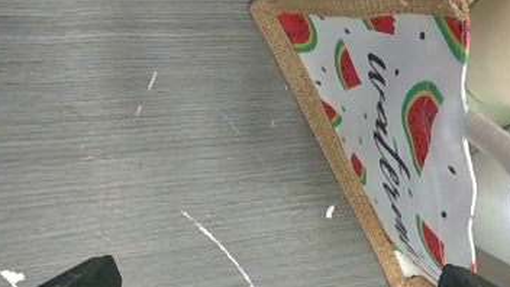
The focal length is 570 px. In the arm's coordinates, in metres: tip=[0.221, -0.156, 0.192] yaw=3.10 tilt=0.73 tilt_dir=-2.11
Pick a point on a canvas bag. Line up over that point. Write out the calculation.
Canvas bag: at (367, 32)
Spot straight below the gripper: (150, 159)
Gap right in the image ≈ 0.081 m
Gap up in the image ≈ 0.065 m
Image right, in the arm's axes = (cos(yaw), sin(yaw)) = (cos(3.10), sin(3.10)) = (-0.999, 0.042)
Image up, in the arm's axes = (-sin(yaw), cos(yaw)) = (-0.042, -0.999)
Move = gap right × image right + gap up × image up = 0.081 × (-0.999, 0.042) + 0.065 × (-0.042, -0.999) = (-0.084, -0.062) m
Target = tip + move = (0.221, -0.156) + (-0.084, -0.062) = (0.137, -0.218) m
Length of the move = √((-0.084)² + (-0.062)²) = 0.104 m
Lined up before moving (within 0.02 m)? 0.104 ≥ 0.02, so no
